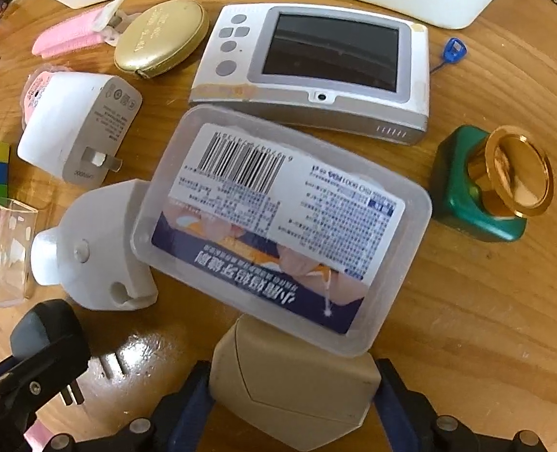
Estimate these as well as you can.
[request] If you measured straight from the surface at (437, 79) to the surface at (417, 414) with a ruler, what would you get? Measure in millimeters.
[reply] 132 mm
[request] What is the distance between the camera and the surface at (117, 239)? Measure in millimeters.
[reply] 99 mm
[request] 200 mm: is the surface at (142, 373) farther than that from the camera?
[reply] no
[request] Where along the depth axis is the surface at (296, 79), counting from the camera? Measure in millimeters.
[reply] 103 mm
